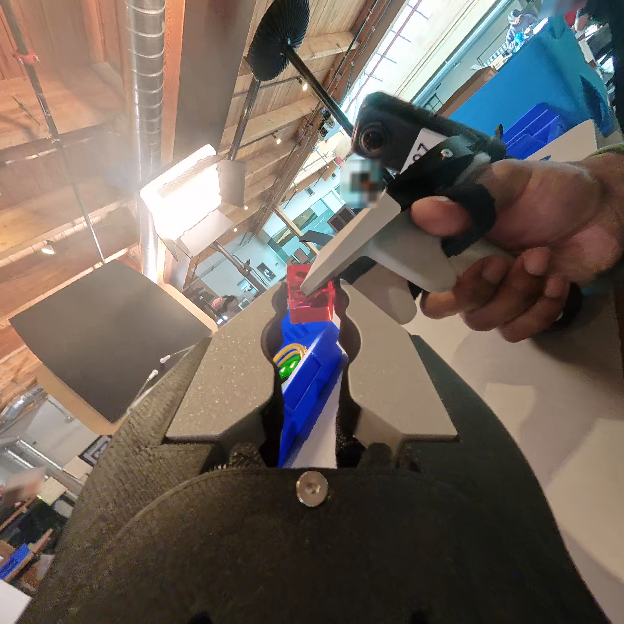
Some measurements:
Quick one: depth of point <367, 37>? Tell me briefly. About 15.5 feet.
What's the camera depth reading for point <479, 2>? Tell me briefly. 13.4 feet.
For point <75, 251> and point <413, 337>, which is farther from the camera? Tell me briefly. The more distant is point <75, 251>.
